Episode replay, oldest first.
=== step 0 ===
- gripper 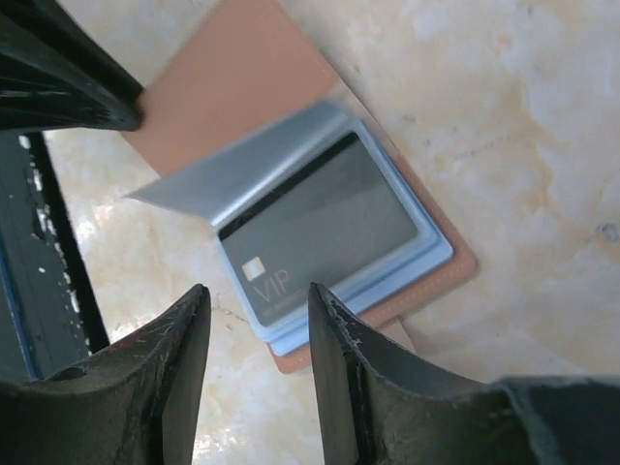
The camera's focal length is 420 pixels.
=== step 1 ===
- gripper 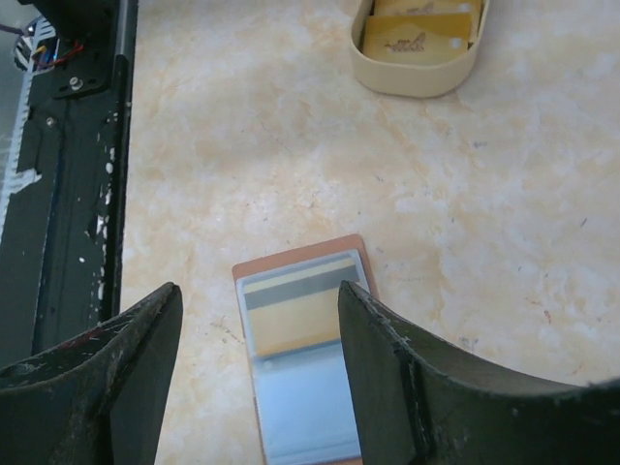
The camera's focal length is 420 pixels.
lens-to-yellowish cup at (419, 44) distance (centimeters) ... 36.5
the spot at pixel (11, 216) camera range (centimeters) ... 38.7
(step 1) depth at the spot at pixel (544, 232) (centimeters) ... 30.9
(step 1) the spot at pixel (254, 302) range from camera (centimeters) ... 30.9
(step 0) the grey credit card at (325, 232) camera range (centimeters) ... 19.1
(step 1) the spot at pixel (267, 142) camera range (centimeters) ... 37.5
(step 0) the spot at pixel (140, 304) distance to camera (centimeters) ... 24.7
